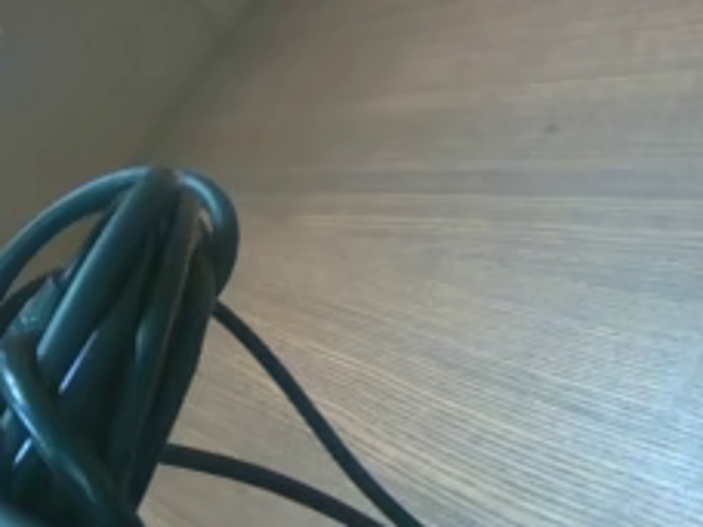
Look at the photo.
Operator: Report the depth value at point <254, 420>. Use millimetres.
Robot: ~497 mm
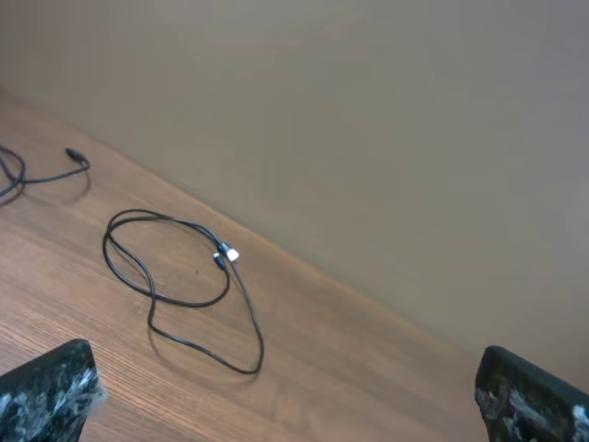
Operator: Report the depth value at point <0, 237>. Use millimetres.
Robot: ~375 mm
